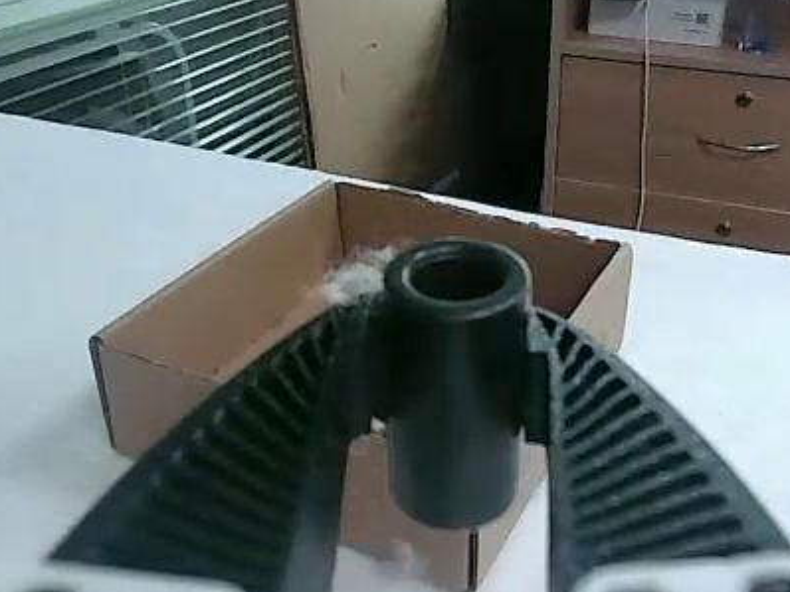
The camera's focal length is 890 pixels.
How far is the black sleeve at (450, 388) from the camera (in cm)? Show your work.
Physical span: about 4.4 cm
Opposite edges: (441, 527), (460, 241)
Span in pixels = sqrt((460 - 441)^2 + (527 - 241)^2) = 287 px
Depth = focal length * physical span / span in pixels = 890 * 4.4 / 287 = 13.6 cm
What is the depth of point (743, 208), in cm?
169.9
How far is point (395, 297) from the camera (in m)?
0.12
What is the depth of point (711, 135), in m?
1.66
